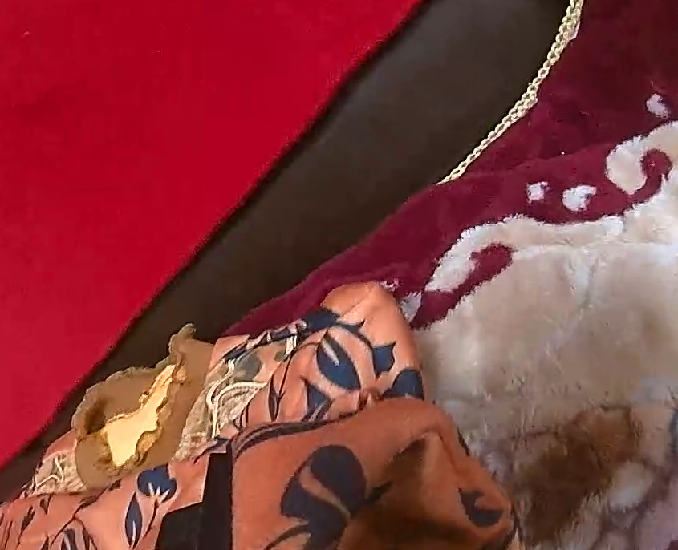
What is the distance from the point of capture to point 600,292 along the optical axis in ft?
0.59

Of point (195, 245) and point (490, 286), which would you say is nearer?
point (490, 286)

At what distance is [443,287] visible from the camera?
0.764 ft

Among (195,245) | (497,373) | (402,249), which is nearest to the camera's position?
(497,373)

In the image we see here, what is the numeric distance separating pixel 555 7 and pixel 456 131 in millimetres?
126

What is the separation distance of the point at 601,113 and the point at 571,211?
0.252 feet

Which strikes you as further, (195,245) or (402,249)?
(195,245)

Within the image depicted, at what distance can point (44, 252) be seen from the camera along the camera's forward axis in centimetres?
40.9

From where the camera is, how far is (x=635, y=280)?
0.17 meters

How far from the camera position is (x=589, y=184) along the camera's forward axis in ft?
0.72

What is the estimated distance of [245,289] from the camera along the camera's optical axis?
38.2 centimetres

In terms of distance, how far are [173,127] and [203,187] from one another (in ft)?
0.18

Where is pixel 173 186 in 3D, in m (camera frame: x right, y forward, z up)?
(-0.129, 0.374, 0.073)

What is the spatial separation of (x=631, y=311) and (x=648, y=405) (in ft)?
0.13

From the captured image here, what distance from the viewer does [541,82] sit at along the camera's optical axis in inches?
11.10

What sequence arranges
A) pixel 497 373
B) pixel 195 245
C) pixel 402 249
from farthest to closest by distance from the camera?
pixel 195 245 → pixel 402 249 → pixel 497 373

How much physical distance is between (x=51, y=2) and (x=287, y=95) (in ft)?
0.82

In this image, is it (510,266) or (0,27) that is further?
(0,27)

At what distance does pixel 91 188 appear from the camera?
387mm

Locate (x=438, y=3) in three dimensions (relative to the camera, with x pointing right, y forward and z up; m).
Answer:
(0.078, 0.307, 0.191)

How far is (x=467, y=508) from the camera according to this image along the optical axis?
0.348ft

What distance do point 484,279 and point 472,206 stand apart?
0.180 ft

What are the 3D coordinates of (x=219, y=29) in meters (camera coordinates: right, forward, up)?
(-0.081, 0.335, 0.190)
